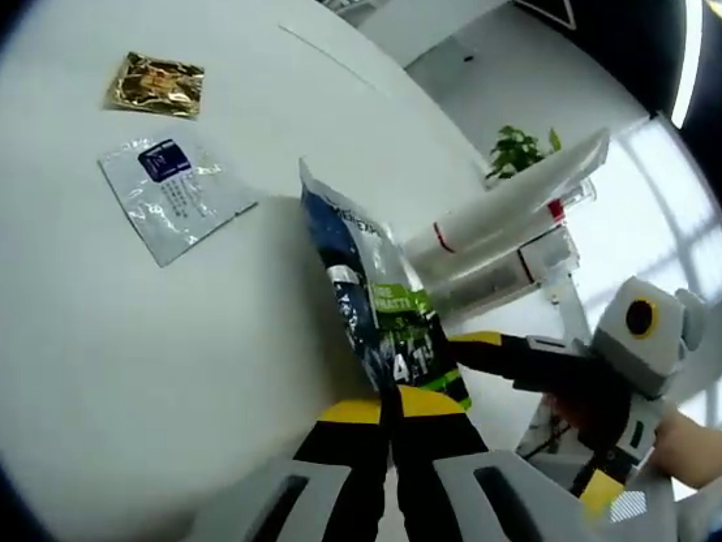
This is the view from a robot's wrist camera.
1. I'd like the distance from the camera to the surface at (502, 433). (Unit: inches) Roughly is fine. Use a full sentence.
From where the picture was taken, the surface at (502, 433) is about 9 inches away.
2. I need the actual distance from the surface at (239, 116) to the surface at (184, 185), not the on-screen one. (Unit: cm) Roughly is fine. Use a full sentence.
Between the surface at (239, 116) and the surface at (184, 185), the distance is 8 centimetres.
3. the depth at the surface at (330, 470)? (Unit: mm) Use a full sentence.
The surface at (330, 470) lies at roughly 58 millimetres from the camera.
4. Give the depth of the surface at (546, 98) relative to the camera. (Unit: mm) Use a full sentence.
The distance from the camera to the surface at (546, 98) is 1870 millimetres.
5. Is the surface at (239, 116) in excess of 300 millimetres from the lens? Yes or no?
No.
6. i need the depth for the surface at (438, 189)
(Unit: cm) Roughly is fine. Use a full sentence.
The estimated depth of the surface at (438, 189) from the camera is 39 centimetres.
